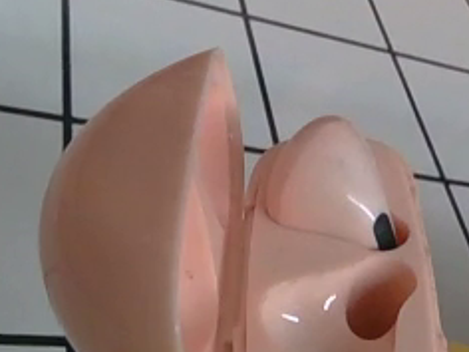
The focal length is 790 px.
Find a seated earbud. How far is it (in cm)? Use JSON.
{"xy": [322, 189], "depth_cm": 8.5}
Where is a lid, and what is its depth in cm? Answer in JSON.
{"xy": [142, 209], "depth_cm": 6.8}
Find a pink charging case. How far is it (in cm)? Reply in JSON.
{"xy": [189, 285], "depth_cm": 6.7}
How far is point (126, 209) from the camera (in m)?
0.07
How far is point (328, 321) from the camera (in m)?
0.08
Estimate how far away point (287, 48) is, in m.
0.44
